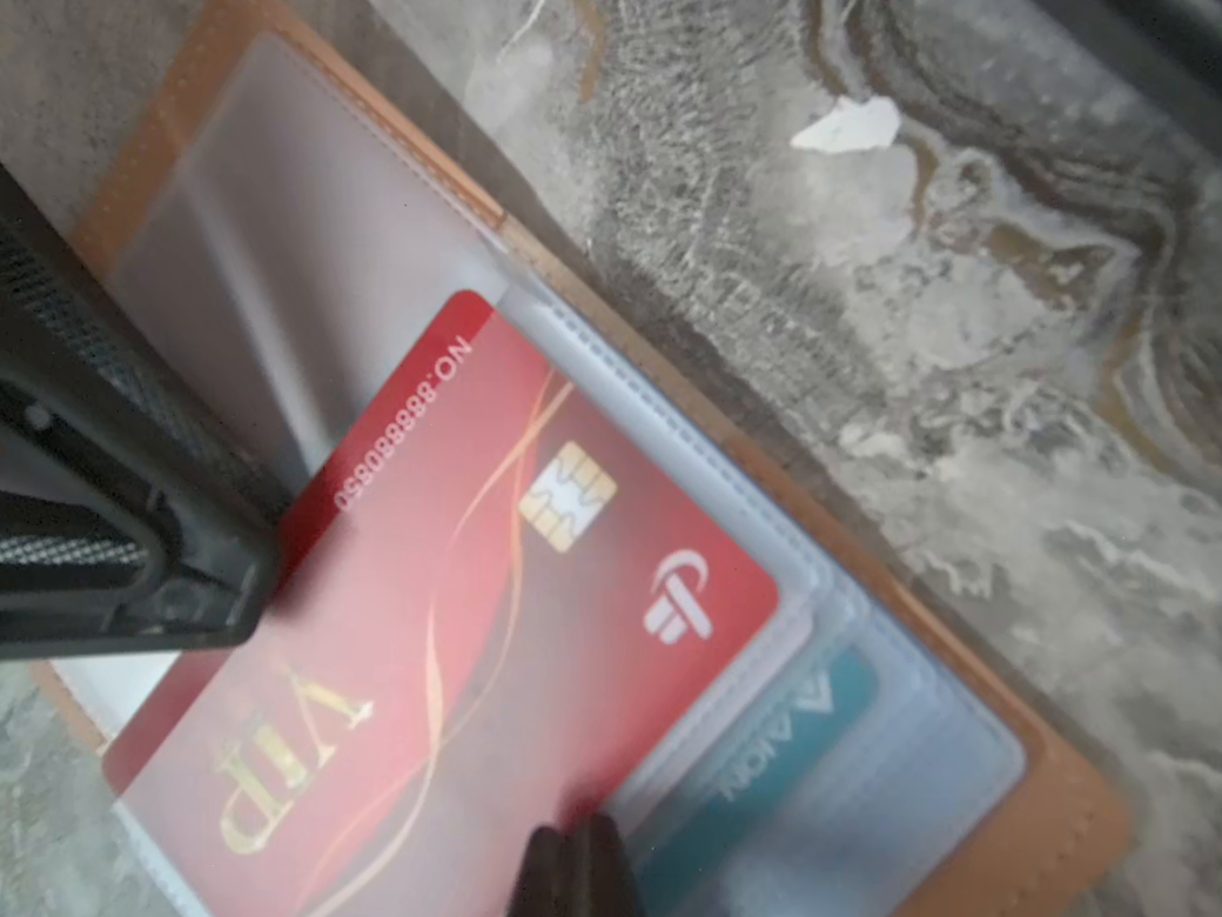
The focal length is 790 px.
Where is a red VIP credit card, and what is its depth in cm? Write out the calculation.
Location: (517, 602)
Opposite edges: (207, 908), (628, 439)
Apparent span = √((628 − 207)² + (908 − 439)²) = 630 px
True span ≈ 8.5 cm
Distance from the camera = focal length × true span / apparent span = 790 × 8.5 / 630 = 10.7 cm
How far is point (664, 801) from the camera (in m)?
0.09
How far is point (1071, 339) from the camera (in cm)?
9.2
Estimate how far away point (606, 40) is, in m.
0.12
